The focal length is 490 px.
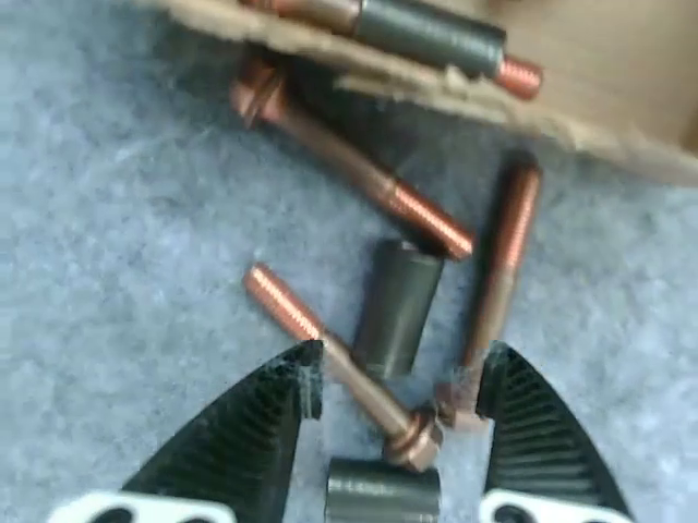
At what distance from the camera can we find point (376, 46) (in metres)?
0.110

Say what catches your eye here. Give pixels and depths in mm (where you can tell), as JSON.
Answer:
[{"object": "copper bolt", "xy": [328, 343]}, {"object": "dark sleeve", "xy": [398, 306], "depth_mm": 131}]

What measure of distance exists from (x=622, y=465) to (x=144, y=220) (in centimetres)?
16.4

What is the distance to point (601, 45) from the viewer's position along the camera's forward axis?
127mm

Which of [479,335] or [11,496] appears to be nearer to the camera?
[479,335]

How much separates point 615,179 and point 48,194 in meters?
0.158

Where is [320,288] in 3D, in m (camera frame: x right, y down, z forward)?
(-0.012, 0.008, 0.144)

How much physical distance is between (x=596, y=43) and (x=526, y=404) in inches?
3.68

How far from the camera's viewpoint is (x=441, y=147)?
0.442 ft

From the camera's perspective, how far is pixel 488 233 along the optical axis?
140mm

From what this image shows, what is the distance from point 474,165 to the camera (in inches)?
5.34

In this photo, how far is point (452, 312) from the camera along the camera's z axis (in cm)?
14.5

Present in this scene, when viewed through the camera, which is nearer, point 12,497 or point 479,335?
point 479,335

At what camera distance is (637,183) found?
0.136m

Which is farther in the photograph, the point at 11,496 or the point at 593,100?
the point at 11,496

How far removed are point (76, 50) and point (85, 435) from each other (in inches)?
4.52

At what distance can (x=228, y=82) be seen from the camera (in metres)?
0.132

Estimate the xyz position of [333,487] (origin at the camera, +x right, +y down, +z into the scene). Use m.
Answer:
(-0.008, 0.066, 0.144)
